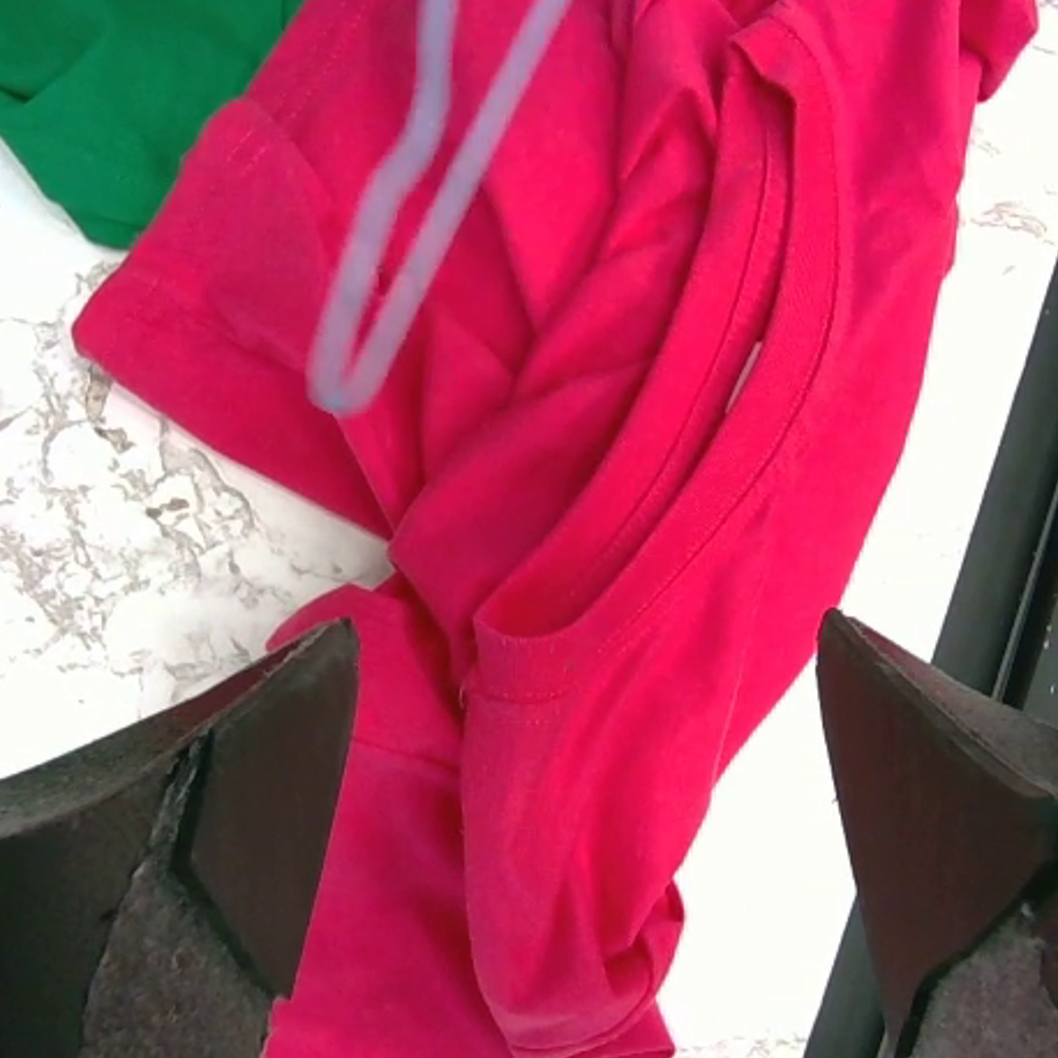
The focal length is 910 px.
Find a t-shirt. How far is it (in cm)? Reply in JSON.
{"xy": [620, 456], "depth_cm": 26.4}
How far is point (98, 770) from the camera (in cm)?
8.6
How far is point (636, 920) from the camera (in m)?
0.255
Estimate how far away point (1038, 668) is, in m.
0.317
